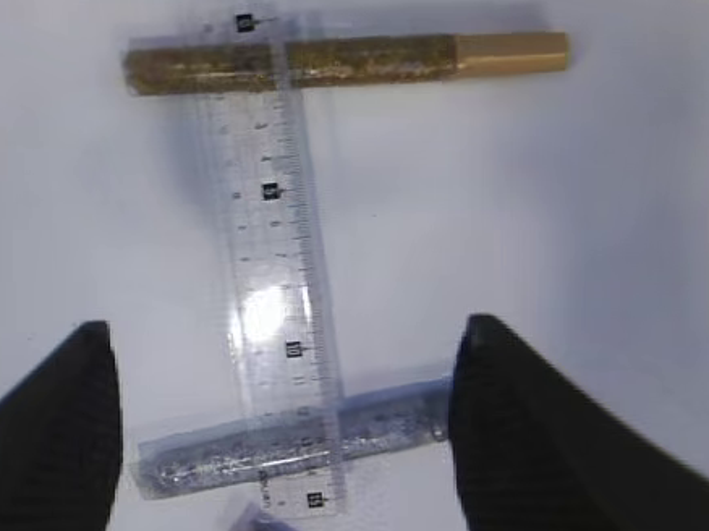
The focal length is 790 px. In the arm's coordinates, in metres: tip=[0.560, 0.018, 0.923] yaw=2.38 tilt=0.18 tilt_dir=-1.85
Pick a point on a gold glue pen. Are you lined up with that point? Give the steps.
Gold glue pen: pixel (343, 59)
Going straight down, the gripper lands at: (309, 142)
Offset right in the picture: about 0.010 m
Offset up in the picture: about 0.027 m
Picture right, in the arm's axes = (cos(yaw), sin(yaw)) = (cos(2.38), sin(2.38)) = (-0.724, 0.690)
Picture up, in the arm's axes = (-sin(yaw), cos(yaw)) = (-0.690, -0.724)
Move = offset right * picture right + offset up * picture up = 0.010 * (-0.724, 0.690) + 0.027 * (-0.690, -0.724) = (-0.026, -0.013) m
Goal = tip + move = (0.560, 0.018) + (-0.026, -0.013) = (0.534, 0.005) m
Distance to move = sqrt((-0.026)^2 + (-0.013)^2) = 0.029 m
Lined up (within 0.02 m)? 0.029 >= 0.02, so no
